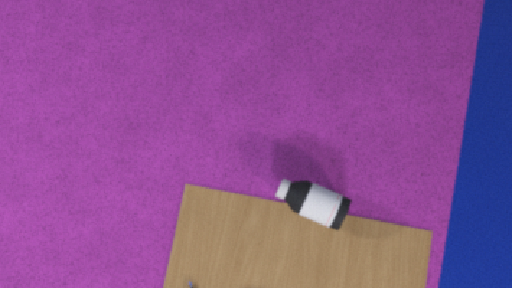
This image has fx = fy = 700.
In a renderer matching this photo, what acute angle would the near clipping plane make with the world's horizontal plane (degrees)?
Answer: 20°
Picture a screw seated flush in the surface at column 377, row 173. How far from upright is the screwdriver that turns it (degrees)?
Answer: 0°
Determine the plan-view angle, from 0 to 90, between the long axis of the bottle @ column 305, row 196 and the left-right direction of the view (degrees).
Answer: 23°
